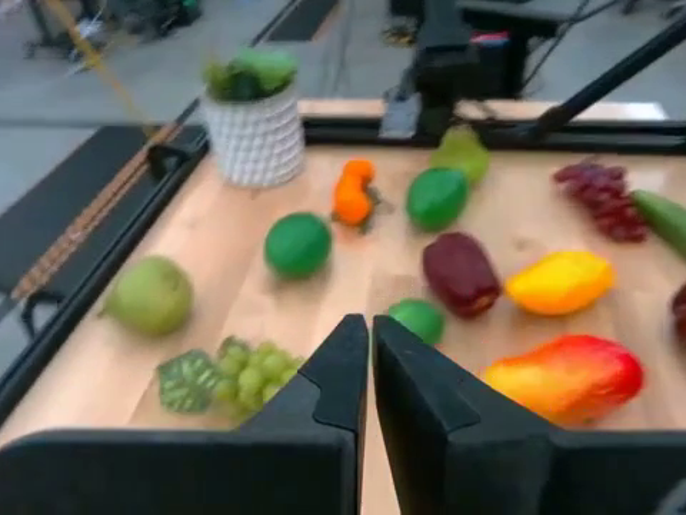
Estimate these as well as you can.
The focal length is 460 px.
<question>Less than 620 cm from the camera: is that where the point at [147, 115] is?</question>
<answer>Yep</answer>
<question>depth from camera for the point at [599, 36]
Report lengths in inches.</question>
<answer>140.2 in</answer>
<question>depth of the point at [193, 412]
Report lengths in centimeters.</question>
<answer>36.5 cm</answer>
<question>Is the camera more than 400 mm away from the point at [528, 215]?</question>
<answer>Yep</answer>
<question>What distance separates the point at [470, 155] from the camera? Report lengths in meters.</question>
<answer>0.592 m</answer>
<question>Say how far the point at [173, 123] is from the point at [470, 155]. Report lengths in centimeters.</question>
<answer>264.0 cm</answer>
